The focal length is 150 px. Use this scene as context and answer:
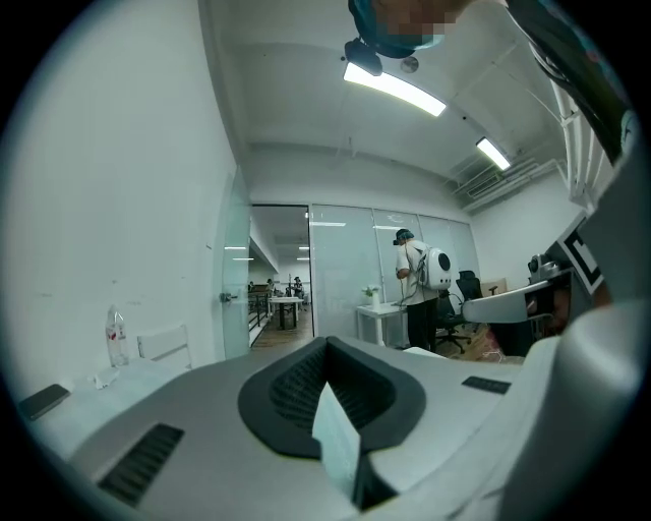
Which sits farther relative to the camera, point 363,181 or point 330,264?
point 363,181

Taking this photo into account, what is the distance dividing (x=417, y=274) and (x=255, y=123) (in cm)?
289.7

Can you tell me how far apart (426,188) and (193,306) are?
14.398ft

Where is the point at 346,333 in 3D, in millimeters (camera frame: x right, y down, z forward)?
(299, 1016, 1952)

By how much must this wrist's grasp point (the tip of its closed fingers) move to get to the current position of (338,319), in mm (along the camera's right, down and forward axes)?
(179, 762, 1870)

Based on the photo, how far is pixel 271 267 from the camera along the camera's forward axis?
154.47 inches

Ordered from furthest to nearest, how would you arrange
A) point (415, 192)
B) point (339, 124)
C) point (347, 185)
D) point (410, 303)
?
point (415, 192) → point (347, 185) → point (339, 124) → point (410, 303)

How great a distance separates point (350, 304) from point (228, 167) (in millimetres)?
2204

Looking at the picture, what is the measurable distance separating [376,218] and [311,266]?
138.8 centimetres

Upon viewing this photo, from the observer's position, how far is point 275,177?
2.217 meters

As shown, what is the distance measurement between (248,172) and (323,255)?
70.93 inches

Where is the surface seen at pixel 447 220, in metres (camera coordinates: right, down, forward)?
(2.893, -0.903, 3.007)

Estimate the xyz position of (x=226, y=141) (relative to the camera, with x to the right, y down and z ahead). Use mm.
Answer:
(-942, -1124, 1117)

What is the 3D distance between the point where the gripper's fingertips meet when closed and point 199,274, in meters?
1.172

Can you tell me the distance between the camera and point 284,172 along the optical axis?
2.268 meters

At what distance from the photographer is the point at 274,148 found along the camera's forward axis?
89.85 inches

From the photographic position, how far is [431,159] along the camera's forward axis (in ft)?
8.039

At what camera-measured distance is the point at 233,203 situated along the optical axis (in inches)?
52.25

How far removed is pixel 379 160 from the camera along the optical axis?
9.230 ft

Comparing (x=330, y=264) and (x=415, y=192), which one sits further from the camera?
(x=415, y=192)

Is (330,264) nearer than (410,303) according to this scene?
No

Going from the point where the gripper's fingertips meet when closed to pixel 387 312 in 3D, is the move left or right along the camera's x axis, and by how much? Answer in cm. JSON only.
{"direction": "right", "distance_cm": 65.5}

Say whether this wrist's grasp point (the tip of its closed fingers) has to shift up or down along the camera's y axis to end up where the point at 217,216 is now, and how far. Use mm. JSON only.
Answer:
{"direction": "up", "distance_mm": 420}

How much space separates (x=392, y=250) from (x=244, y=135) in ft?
9.773

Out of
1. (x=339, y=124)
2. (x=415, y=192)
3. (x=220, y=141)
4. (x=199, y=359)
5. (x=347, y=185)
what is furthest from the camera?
(x=415, y=192)

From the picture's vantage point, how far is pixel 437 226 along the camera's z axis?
9.396 ft

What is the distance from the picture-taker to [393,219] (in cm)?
257.2
